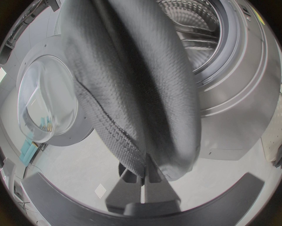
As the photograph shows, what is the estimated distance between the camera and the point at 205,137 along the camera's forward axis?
0.178 meters

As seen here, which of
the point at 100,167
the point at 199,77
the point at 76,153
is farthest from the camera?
the point at 76,153

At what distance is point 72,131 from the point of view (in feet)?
0.774

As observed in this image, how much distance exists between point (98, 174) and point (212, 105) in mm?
616

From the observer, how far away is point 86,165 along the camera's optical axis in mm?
432

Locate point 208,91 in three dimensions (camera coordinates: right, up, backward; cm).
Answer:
(12.7, 4.0, -11.4)

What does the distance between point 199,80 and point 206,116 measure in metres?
0.085

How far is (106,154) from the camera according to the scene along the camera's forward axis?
0.473 m

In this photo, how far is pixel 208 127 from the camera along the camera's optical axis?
15.3cm

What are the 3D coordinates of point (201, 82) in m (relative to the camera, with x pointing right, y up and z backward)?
(0.111, 0.056, -0.112)

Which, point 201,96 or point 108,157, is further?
point 108,157

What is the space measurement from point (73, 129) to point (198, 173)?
1.764 ft

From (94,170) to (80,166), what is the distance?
7.21 inches

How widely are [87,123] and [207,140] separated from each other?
0.417m

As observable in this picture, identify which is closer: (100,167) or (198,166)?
(198,166)

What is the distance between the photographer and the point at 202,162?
0.241 metres

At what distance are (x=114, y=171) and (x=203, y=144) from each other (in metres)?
0.448

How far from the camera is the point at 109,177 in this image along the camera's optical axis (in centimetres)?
32.8

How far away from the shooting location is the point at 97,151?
1.686 feet

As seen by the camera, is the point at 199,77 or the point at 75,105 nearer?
the point at 199,77

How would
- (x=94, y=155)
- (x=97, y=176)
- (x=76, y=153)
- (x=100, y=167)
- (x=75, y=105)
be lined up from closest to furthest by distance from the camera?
(x=75, y=105) < (x=97, y=176) < (x=100, y=167) < (x=94, y=155) < (x=76, y=153)

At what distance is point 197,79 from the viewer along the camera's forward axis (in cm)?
11.6

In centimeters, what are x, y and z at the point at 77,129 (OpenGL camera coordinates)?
(-25.4, -6.9, -24.5)
